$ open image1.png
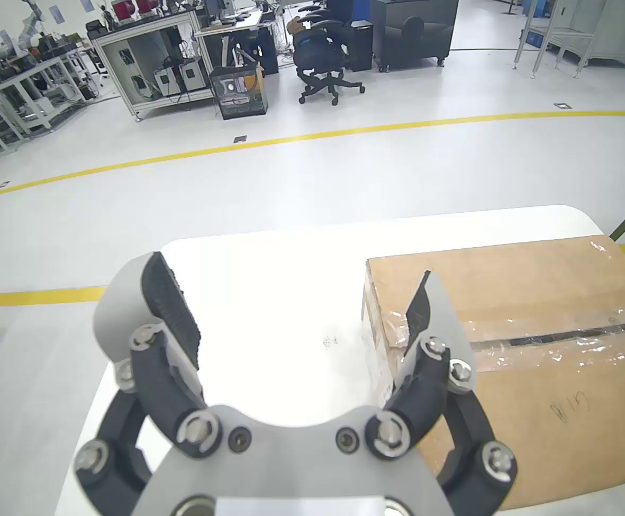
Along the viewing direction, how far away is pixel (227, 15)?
roughly 248.1 cm
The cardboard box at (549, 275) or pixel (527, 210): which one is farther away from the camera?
pixel (527, 210)
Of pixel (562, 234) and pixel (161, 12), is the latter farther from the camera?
yes
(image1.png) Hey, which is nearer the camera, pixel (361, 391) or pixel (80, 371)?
pixel (361, 391)
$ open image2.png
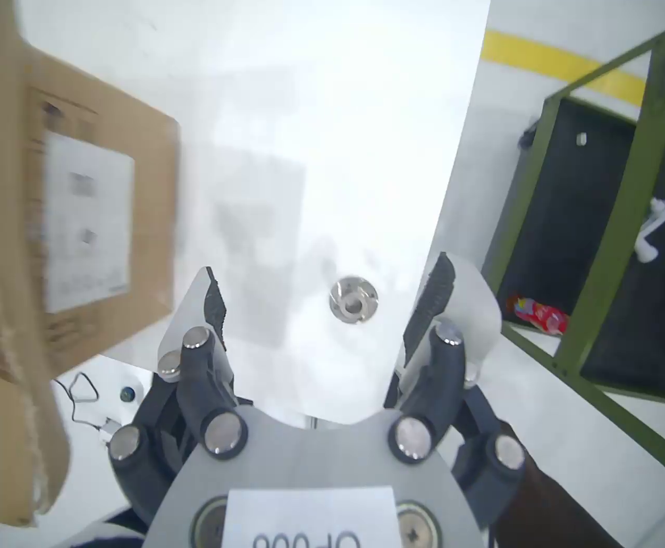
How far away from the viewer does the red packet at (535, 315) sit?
roughly 66.0 cm
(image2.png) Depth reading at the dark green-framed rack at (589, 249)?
roughly 71.9 cm
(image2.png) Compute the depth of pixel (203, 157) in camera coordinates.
roughly 27.3 cm
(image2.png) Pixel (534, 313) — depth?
roughly 66.9 cm
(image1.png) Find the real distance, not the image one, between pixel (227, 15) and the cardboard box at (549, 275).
roughly 356.2 cm
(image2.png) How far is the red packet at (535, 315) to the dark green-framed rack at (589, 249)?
roughly 30.2 cm
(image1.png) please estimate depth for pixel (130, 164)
roughly 220.6 cm
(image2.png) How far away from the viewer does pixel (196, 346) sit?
roughly 8.0 cm
